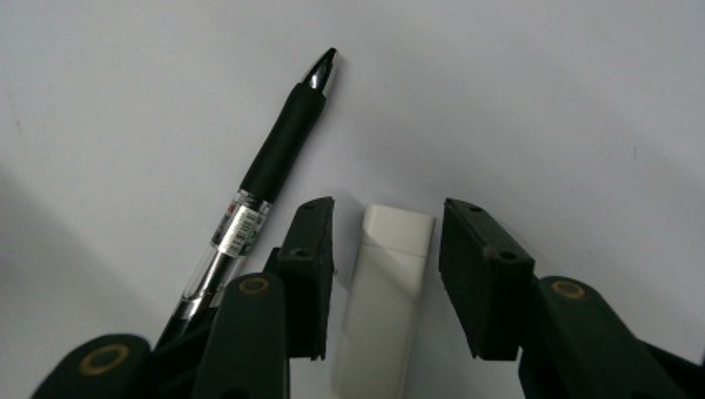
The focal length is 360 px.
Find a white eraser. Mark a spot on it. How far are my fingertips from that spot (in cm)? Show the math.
Where the fingertips would meet: pixel (380, 227), depth ≈ 11.2 cm
White eraser: pixel (383, 291), depth ≈ 9.5 cm
Ahead = object depth - fingertip depth = 9.5 - 11.2 = -1.7 cm
Right of the fingertips ≈ -0.1 cm
Down from the fingertips ≈ 1.6 cm
Straight-line distance = sqrt(ahead^2 + right^2 + down^2) = sqrt((-1.7)^2 + (-0.1)^2 + 1.6^2) = 2.3 cm
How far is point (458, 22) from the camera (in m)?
0.125
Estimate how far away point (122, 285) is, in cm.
11.7
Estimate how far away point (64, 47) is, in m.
0.127
